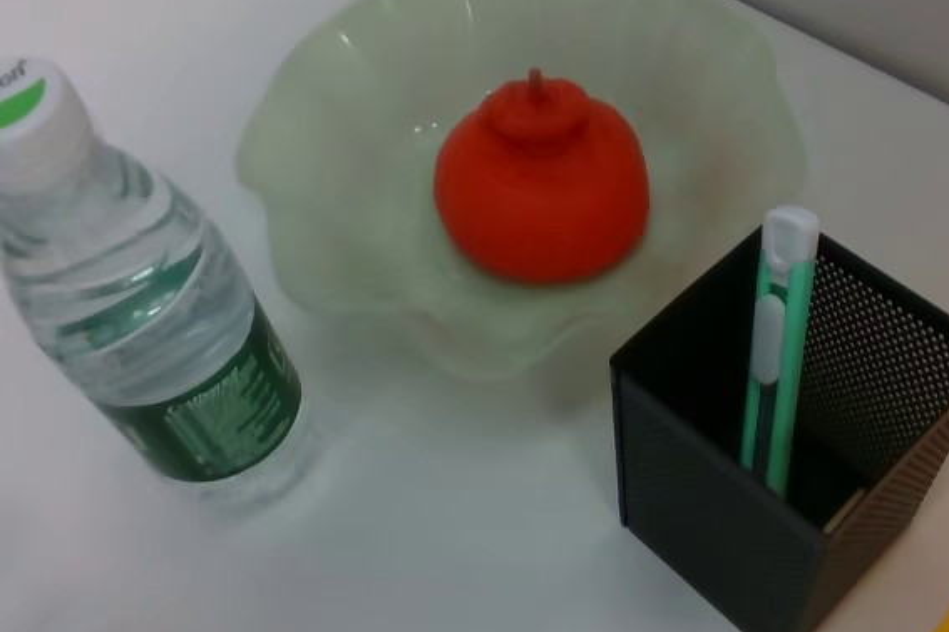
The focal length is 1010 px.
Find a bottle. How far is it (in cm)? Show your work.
Position in the image: (144, 333)
Edges: (49, 358), (204, 211)
Size in pixels = √((204 − 49)² + (358 − 211)²) = 214 px
Actual size ≈ 5.9 cm
Depth = focal length × actual size ÷ size in pixels = 1010 × 5.9 ÷ 214 = 27.8 cm
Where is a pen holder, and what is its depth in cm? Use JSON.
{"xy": [805, 582], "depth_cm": 26.6}
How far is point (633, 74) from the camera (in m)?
0.454
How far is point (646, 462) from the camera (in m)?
0.297
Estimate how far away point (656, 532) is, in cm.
33.3
